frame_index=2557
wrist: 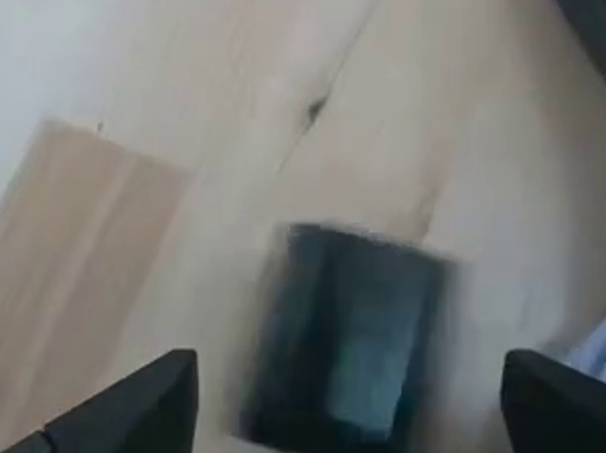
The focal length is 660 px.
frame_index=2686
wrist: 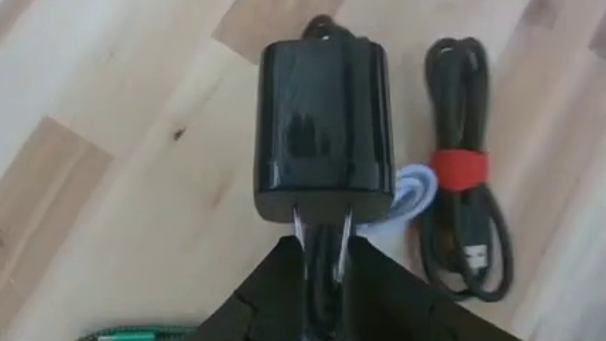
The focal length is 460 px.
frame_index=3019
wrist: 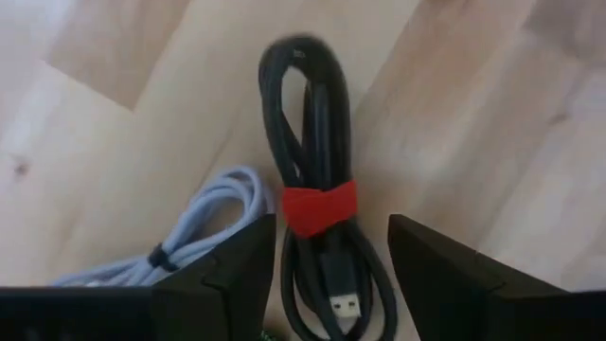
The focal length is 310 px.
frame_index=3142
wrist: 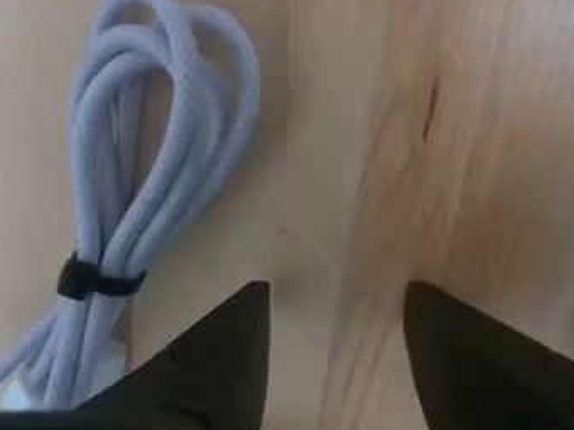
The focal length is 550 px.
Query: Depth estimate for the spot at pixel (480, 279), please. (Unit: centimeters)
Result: 8.8 cm
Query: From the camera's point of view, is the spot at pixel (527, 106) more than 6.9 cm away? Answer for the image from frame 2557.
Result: Yes
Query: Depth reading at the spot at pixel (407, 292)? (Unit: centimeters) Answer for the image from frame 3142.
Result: 9.2 cm
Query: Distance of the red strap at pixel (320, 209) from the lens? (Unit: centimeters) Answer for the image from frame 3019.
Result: 11.7 cm
